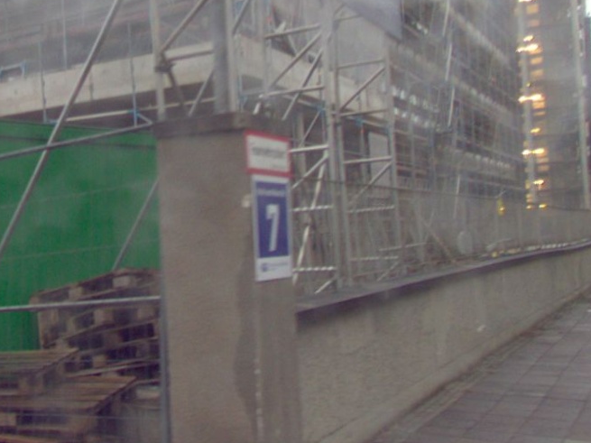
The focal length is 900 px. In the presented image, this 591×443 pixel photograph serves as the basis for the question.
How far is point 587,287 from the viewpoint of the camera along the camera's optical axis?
20229 mm

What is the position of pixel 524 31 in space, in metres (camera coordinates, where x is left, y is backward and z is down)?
(-16.48, -74.48, -13.91)

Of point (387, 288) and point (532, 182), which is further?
point (532, 182)

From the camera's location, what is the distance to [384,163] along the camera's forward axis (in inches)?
382

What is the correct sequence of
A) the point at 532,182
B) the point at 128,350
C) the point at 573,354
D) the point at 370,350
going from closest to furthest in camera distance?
the point at 370,350 → the point at 128,350 → the point at 573,354 → the point at 532,182

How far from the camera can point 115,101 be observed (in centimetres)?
2193

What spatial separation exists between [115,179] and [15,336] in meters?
2.32

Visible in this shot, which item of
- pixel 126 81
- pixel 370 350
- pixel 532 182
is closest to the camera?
pixel 370 350

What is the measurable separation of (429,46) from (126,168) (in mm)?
35456

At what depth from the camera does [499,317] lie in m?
10.6

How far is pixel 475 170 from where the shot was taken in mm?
60527

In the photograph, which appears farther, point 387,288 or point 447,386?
point 447,386

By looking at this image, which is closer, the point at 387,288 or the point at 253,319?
the point at 253,319

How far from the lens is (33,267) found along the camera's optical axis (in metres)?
9.13

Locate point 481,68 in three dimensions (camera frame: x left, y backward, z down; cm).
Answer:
(-1149, -6342, -966)

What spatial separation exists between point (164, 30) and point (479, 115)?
50576 mm

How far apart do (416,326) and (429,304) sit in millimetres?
486

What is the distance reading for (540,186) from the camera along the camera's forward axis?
7450 centimetres

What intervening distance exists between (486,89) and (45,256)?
169 feet

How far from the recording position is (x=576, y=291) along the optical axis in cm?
1814

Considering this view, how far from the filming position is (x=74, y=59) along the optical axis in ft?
94.0

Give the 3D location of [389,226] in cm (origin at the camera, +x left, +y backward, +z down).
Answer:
(-67, -733, 4)

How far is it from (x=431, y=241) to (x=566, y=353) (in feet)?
10.5
